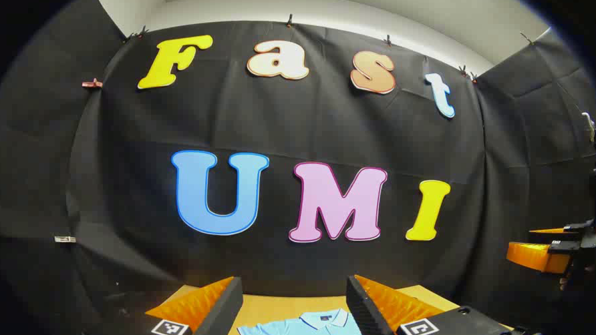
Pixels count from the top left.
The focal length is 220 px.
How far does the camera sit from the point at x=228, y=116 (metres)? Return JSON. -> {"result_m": 0.696}
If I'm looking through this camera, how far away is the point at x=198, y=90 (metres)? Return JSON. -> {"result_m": 0.696}
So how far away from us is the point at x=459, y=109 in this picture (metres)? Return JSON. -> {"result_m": 0.827}
